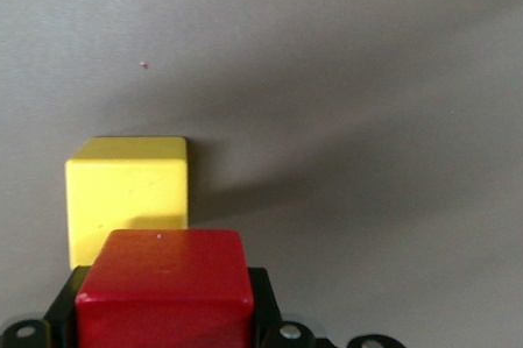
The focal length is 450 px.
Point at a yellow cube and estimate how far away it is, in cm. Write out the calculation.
Position in the image: (126, 182)
Opposite edges: (68, 203), (187, 198)
Size in pixels = √((187 - 68)² + (203 - 198)²) = 119 px
Actual size ≈ 5.2 cm
Distance = focal length · actual size / size in pixels = 450 · 5.2 / 119 = 19.7 cm
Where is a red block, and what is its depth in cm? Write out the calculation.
Position in the image: (164, 302)
Opposite edges: (77, 311), (252, 311)
Size in pixels = 252 - 77 = 175 px
Actual size ≈ 4.9 cm
Distance = focal length · actual size / size in pixels = 450 · 4.9 / 175 = 12.6 cm
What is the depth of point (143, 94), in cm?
23.3
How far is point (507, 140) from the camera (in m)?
0.25
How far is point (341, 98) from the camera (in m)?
0.24
